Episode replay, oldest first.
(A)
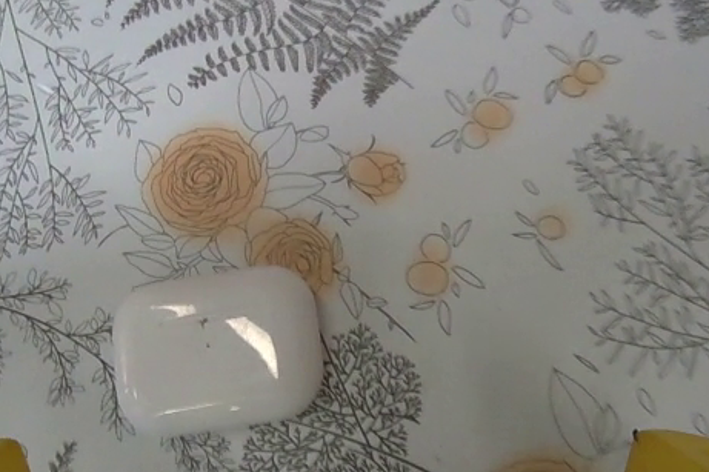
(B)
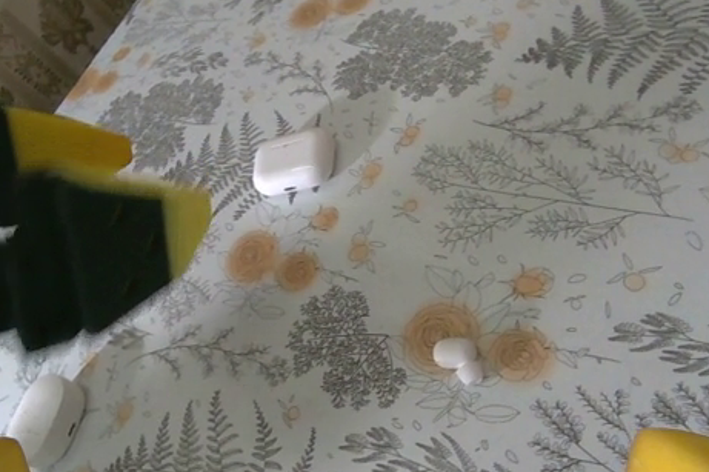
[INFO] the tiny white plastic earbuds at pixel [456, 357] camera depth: 30 centimeters
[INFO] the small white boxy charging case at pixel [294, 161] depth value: 40 centimeters
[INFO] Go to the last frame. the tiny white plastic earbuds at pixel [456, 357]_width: 2 centimeters
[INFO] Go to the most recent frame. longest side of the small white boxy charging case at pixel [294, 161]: 6 centimeters
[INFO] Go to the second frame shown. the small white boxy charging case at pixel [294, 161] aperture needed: 4 centimeters
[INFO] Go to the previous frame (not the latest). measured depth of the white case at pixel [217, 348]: 17 centimeters
